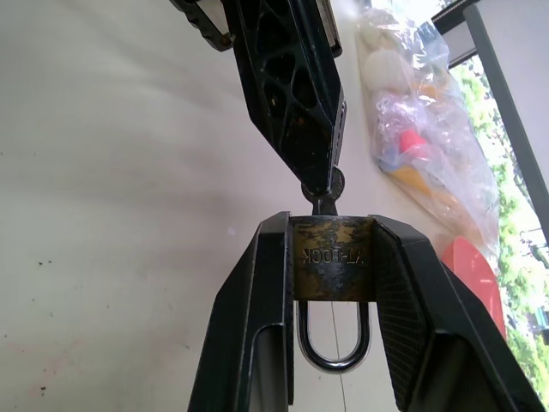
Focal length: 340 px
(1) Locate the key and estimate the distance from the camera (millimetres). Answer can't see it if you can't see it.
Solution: (325, 191), 111 millimeters
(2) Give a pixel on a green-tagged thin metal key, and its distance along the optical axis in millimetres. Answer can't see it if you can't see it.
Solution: can't see it
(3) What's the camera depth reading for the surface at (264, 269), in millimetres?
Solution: roughly 69 millimeters
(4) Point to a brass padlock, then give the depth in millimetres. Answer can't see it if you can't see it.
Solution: (334, 258), 92 millimeters
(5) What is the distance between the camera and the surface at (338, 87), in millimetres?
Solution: roughly 102 millimeters
